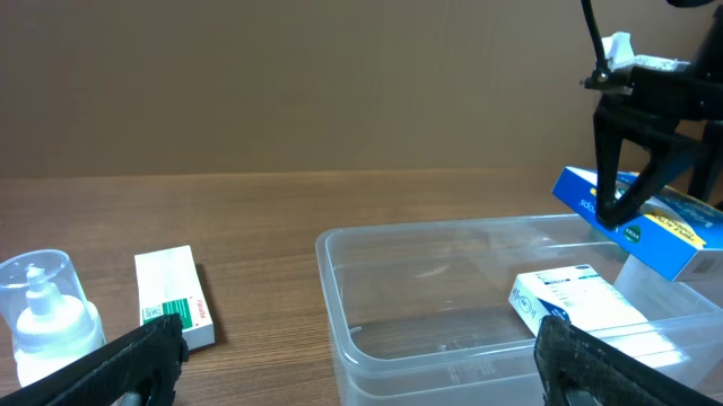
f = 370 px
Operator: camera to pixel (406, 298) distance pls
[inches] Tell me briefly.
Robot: Measured from the camera, pixel (406, 298) is 13.4 in away.
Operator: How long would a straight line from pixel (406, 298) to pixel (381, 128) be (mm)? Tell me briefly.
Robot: From pixel (406, 298) to pixel (381, 128) it is 352 mm.
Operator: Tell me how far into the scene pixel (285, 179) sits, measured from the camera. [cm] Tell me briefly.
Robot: The camera sees pixel (285, 179) at a depth of 59.3 cm.
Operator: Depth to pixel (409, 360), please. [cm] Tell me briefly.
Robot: Relative to the camera, pixel (409, 360) sits at a depth of 19.2 cm.
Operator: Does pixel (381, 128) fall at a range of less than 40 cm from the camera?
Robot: no
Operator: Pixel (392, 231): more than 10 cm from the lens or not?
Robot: yes
